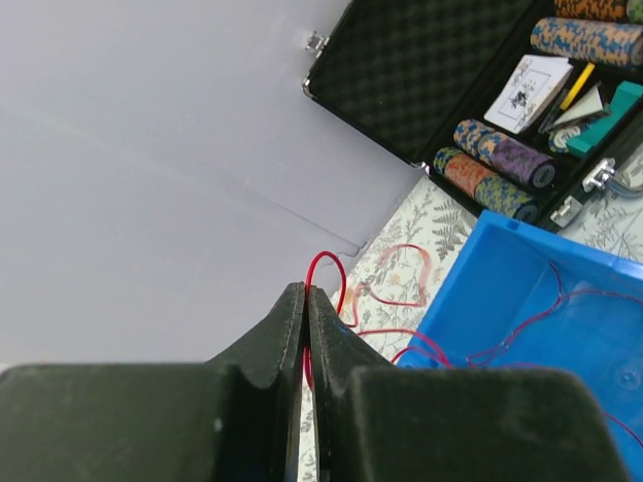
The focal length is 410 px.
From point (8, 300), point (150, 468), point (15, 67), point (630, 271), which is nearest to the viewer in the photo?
point (150, 468)

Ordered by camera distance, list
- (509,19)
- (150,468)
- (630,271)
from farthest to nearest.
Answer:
(509,19)
(630,271)
(150,468)

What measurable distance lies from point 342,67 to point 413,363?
0.37 m

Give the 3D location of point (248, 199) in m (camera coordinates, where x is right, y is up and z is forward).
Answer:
(-0.108, 0.062, 0.600)

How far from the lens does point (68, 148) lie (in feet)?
1.62

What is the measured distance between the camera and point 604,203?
40.6 centimetres

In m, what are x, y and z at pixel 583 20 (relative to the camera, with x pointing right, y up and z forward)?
(0.301, 0.253, 0.469)

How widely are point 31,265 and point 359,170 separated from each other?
1.610 feet

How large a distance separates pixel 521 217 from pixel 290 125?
0.32 meters

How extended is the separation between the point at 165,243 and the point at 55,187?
158mm

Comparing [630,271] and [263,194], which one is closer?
[630,271]

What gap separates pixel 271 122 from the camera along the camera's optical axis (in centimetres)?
55.5

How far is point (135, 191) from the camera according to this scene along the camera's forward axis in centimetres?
54.4

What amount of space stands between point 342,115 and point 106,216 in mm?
351

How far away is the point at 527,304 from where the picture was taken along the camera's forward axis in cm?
42.6

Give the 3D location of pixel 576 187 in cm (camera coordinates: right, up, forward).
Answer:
(25.0, 5.2, 39.9)

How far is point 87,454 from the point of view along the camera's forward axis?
1.14 inches

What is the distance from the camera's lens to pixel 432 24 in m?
0.52

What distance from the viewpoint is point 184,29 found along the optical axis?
473mm

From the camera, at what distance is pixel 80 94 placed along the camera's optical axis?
47.2 centimetres

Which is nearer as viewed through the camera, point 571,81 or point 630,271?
point 630,271

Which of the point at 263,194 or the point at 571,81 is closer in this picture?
the point at 571,81

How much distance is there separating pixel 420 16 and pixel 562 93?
0.19 meters
